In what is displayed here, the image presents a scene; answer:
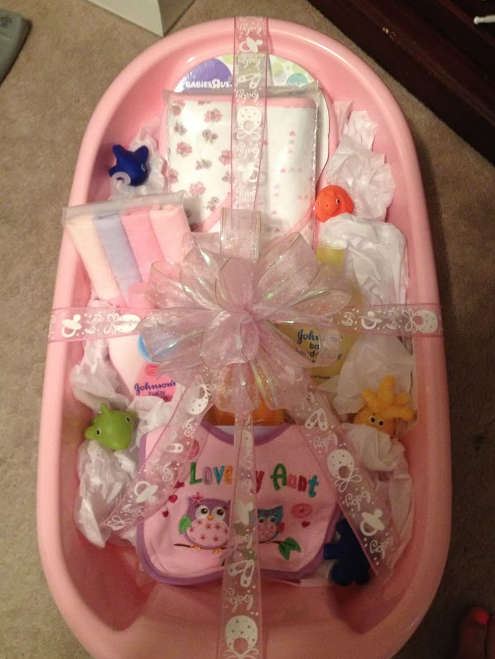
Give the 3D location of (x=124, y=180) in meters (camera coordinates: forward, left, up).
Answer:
(0.89, 0.20, 0.24)

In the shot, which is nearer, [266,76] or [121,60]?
[266,76]

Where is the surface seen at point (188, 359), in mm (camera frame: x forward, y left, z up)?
(659, 70, -35)

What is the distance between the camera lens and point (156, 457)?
714mm

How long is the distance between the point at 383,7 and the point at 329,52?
0.85 ft

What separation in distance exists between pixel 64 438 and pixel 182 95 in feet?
1.83

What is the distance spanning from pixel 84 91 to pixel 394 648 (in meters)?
1.14

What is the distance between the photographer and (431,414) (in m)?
0.72

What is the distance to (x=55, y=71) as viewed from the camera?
1188mm

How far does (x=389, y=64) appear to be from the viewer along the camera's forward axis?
45.3 inches

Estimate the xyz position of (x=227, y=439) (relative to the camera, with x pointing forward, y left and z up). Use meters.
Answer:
(0.75, 0.03, -0.15)

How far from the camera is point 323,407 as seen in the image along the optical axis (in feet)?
2.37

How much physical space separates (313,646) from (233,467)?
22cm

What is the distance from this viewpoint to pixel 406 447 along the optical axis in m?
0.78

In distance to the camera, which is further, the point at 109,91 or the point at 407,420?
the point at 109,91

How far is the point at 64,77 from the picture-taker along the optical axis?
1.18 m

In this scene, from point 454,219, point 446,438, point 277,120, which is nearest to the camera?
point 446,438

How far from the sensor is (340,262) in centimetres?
85

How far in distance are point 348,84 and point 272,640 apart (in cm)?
84

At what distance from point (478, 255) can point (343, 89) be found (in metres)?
0.42

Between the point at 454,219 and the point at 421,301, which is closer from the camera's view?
the point at 421,301

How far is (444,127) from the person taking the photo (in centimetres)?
116

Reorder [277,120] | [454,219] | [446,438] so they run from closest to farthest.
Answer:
1. [446,438]
2. [277,120]
3. [454,219]
